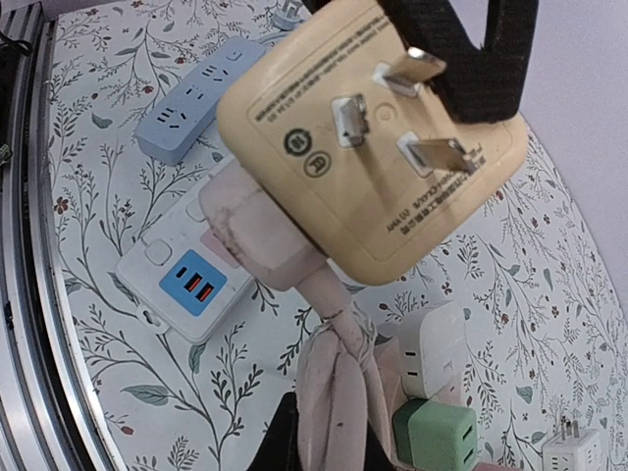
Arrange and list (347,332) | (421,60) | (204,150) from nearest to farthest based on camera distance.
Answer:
(421,60), (347,332), (204,150)

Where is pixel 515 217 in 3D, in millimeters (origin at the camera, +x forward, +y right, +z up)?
(386, 264, 22)

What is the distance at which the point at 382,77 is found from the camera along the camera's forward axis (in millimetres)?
59

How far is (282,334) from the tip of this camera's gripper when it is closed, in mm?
151

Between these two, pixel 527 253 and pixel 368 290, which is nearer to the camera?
pixel 368 290

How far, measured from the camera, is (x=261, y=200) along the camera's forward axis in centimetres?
7.0

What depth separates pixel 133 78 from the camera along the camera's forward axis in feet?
0.941

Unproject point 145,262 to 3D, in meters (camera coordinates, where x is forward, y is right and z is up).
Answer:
(0.199, -0.111, -0.019)

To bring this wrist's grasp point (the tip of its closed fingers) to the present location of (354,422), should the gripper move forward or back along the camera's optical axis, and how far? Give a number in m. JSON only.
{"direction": "back", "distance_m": 0.027}

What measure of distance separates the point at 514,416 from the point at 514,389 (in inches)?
1.19

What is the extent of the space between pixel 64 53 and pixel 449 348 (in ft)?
1.566

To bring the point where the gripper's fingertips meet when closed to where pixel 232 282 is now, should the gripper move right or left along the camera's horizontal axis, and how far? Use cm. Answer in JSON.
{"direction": "left", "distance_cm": 5.6}

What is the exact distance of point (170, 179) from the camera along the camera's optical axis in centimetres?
26.0

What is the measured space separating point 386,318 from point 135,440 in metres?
0.217

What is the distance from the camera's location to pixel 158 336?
0.691ft

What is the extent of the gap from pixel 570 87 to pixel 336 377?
0.622 m

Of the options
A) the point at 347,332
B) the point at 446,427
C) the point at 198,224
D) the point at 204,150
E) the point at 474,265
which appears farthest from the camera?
the point at 474,265

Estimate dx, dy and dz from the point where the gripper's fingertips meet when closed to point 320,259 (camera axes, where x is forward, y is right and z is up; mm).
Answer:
(-18, 0, 47)

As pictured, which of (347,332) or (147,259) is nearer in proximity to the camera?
(347,332)

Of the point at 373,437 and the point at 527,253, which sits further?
the point at 527,253

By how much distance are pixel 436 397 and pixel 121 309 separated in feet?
0.724

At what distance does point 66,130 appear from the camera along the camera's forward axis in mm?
242

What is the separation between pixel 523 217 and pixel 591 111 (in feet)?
0.843

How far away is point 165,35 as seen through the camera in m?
0.324

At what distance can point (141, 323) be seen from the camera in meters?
0.210

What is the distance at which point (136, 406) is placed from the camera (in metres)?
0.186

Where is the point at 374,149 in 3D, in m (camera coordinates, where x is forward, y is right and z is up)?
(0.063, 0.011, 0.016)
